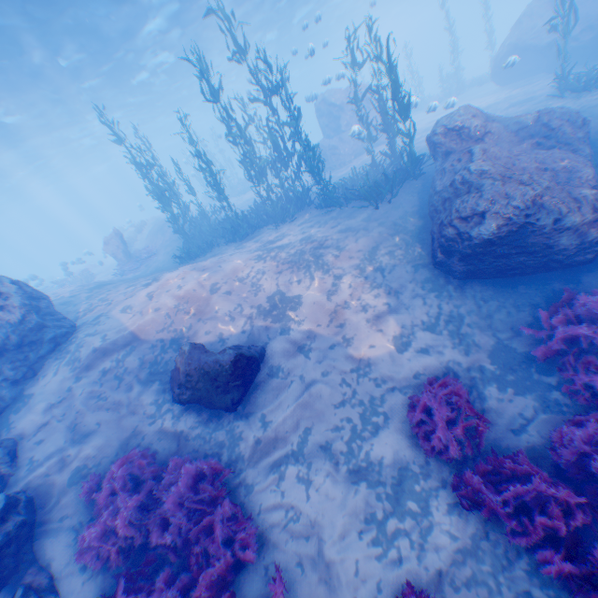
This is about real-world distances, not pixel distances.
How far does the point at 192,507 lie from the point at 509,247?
8244 mm

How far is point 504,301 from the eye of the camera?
268 inches

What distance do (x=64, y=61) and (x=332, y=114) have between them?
17.7 meters

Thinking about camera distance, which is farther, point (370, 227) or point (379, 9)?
point (379, 9)

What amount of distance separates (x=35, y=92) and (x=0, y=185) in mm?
25995

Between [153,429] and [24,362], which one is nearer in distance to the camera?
[153,429]

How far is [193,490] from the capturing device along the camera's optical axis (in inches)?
218

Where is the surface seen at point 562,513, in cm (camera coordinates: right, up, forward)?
(367, -299, 417)

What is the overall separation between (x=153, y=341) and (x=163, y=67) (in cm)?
3024

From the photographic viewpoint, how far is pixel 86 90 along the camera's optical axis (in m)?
24.3

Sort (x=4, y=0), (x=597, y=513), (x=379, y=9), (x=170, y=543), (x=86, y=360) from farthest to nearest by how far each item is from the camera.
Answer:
(x=379, y=9) > (x=4, y=0) > (x=86, y=360) > (x=170, y=543) > (x=597, y=513)

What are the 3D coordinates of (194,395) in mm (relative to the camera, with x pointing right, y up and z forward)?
(-2236, -2076, 6418)

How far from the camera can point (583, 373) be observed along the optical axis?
5.15 meters

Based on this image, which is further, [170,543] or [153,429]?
[153,429]

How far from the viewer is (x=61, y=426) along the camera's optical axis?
7180 mm

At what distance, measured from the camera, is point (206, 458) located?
19.3ft

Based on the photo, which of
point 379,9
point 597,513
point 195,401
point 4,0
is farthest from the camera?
point 379,9

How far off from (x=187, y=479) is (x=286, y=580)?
2.32 meters

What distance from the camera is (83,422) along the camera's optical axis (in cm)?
718

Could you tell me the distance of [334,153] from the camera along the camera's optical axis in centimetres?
2139

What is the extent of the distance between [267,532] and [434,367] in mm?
4400

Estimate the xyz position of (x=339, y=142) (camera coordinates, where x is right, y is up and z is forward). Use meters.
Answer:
(2.89, 11.12, 21.25)

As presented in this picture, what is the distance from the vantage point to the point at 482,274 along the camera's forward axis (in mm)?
7203
